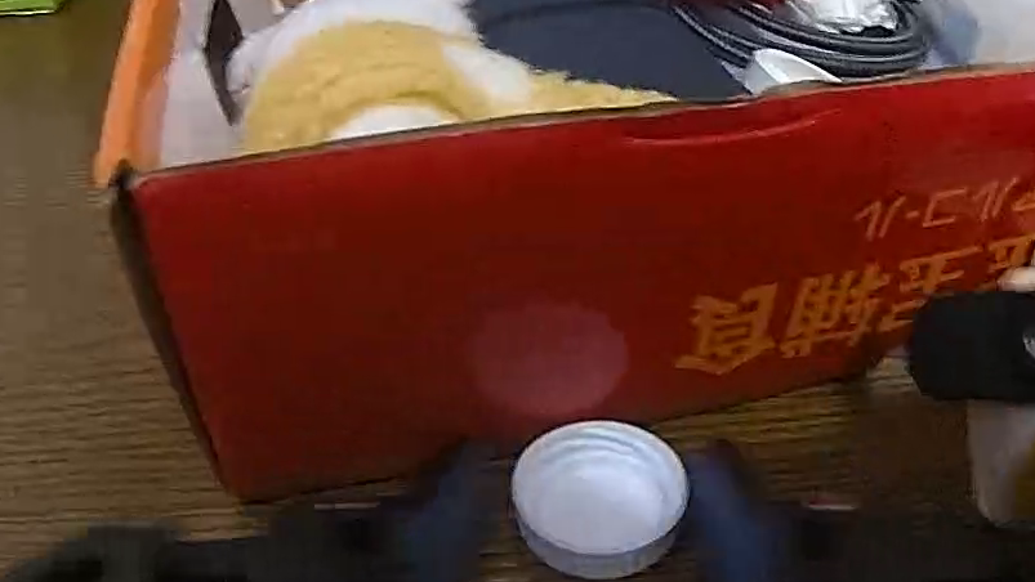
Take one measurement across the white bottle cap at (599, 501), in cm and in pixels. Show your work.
Physical span ≈ 2.6 cm
Opposite edges: (599, 421), (599, 580)
Span in pixels = 580 − 421 = 159 px
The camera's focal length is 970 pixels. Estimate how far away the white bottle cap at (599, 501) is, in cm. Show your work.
Depth = focal length × physical span ÷ span in pixels = 970 × 2.6 ÷ 159 = 15.9 cm
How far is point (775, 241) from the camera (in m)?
0.161
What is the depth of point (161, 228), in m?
0.124
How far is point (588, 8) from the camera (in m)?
0.274
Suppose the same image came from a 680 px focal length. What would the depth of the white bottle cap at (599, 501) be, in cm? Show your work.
Depth = focal length × physical span ÷ span in pixels = 680 × 2.6 ÷ 159 = 11.1 cm
